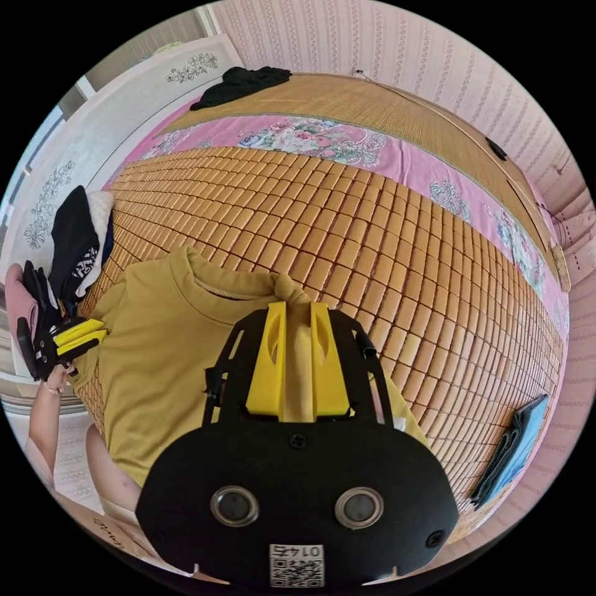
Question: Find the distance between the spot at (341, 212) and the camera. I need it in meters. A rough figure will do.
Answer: About 0.24 meters.

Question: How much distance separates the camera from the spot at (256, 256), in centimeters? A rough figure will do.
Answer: About 24 centimeters.

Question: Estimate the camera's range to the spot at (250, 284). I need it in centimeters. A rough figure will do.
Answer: About 22 centimeters.

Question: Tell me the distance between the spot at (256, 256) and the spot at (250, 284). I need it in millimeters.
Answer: About 44 millimeters.

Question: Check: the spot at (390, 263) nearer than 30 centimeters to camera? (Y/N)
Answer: Y.

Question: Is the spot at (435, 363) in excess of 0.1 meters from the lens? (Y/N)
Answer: Y.

